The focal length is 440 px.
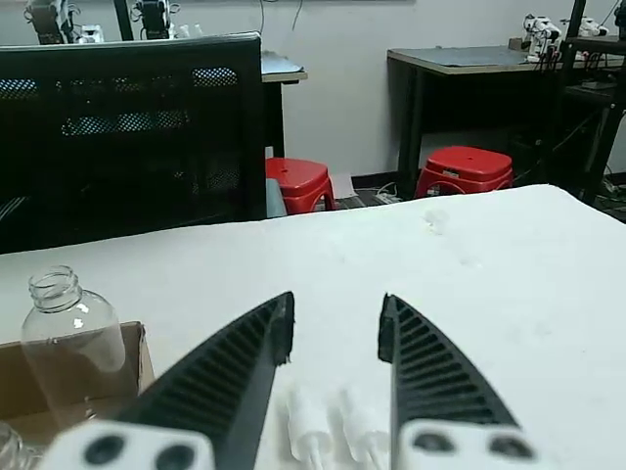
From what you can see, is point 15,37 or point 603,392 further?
point 15,37

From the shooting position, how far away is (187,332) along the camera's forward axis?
341mm

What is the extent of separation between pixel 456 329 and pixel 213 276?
21.6 cm

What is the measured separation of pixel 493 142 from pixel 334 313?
2423mm

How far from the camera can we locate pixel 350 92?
2.283 m

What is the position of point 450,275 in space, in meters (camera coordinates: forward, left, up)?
(0.407, -0.119, -0.037)

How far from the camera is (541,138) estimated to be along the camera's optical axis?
2.329 metres

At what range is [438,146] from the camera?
2.424 m

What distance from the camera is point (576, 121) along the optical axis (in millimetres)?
2285

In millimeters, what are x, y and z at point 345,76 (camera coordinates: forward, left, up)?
(2238, -121, 804)

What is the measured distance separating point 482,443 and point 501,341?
0.280m

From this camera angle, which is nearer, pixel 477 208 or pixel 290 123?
pixel 477 208

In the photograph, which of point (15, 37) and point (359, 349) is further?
point (15, 37)

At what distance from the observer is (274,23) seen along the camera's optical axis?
6.650ft

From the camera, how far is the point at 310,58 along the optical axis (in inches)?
84.44

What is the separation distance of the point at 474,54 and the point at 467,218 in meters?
1.955

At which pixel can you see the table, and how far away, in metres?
(489,255), 0.439 metres

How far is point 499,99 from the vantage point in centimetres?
236.8
